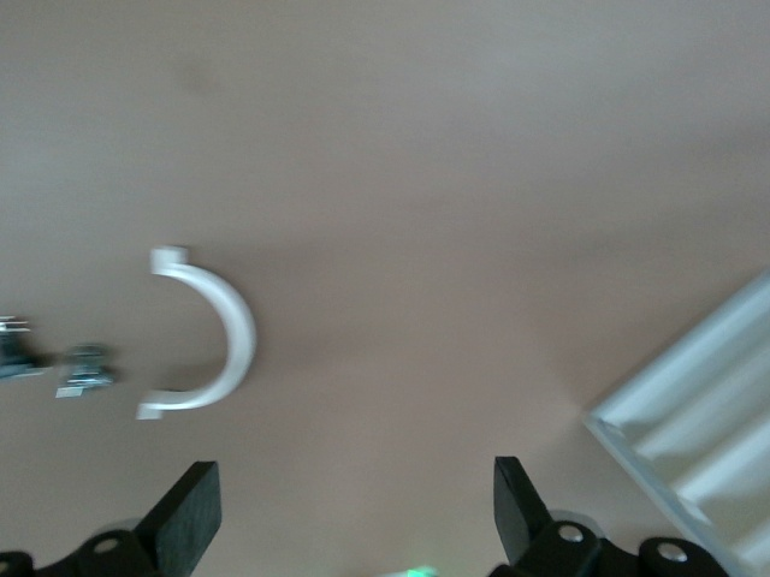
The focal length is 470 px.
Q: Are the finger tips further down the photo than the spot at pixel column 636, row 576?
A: No.
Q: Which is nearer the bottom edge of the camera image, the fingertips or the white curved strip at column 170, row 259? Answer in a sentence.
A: The fingertips are nearer the bottom of the camera image than the white curved strip at column 170, row 259.
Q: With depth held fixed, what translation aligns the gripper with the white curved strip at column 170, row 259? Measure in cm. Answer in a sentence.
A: Slide 21.3 cm left and 7.0 cm up.
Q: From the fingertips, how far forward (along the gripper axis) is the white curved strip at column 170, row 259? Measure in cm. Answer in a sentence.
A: I'd say 31.7 cm.
